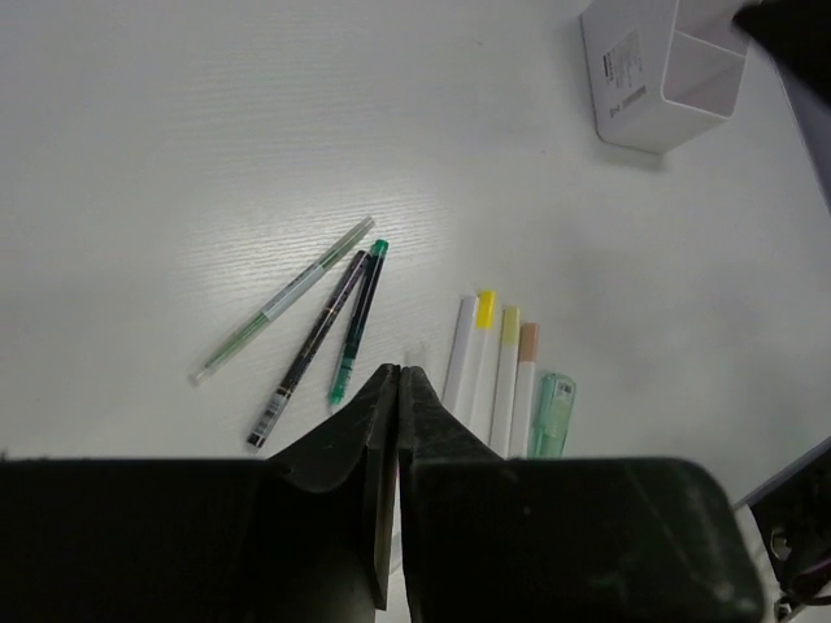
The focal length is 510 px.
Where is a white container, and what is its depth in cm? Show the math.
Position in the image: (662, 72)
Endpoints: (590, 77), (740, 77)
Span in the image = 740 - 590 = 150 px
Physical span ≈ 12.7 cm
Distance = focal length · physical span / span in the image = 510 · 12.7 / 150 = 43.2 cm
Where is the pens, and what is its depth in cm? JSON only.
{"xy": [312, 340], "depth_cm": 31.4}
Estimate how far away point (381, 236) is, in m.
0.35
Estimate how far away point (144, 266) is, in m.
0.29
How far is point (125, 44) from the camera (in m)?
0.30
